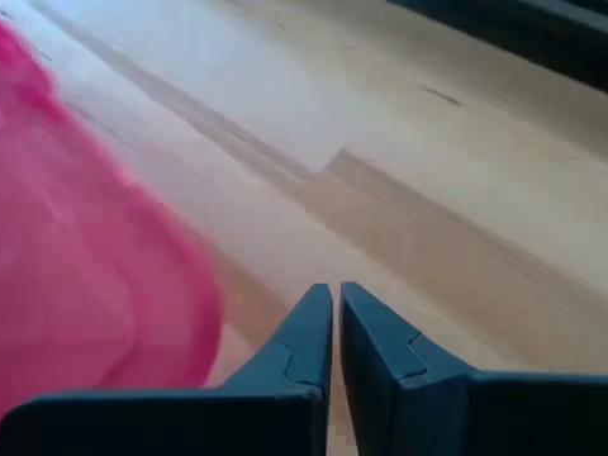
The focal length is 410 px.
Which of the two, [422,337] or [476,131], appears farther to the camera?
[476,131]

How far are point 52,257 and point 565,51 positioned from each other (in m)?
0.210

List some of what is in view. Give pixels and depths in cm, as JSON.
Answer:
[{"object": "lid", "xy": [32, 253], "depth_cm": 15.5}]

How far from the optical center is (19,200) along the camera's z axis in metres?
0.167

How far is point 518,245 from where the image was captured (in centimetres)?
13.3

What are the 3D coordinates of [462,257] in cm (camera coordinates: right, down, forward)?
(5.1, 1.0, 13.4)

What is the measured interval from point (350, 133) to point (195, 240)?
0.072 meters

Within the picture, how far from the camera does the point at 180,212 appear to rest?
15.7cm

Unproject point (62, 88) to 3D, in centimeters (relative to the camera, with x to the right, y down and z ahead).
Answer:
(-11.9, -6.9, 19.8)

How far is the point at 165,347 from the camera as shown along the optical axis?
0.134m

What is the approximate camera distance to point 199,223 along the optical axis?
153 millimetres

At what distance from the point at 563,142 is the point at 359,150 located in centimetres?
7.1

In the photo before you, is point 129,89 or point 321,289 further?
point 129,89

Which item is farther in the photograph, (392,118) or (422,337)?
(392,118)

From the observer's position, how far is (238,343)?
0.132 meters

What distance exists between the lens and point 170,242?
0.151m

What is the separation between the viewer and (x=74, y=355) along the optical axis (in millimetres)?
136
